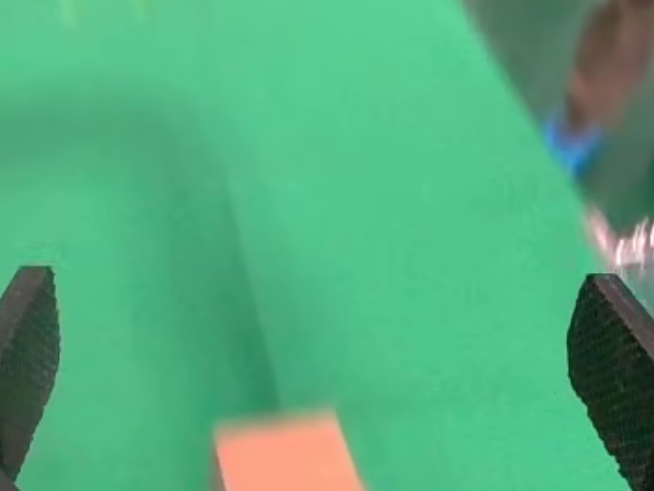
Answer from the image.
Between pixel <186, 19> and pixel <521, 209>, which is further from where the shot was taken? pixel <186, 19>
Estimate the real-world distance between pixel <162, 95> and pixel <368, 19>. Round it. 25 centimetres
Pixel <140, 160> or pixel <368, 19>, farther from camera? pixel <368, 19>
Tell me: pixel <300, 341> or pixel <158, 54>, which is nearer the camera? pixel <300, 341>
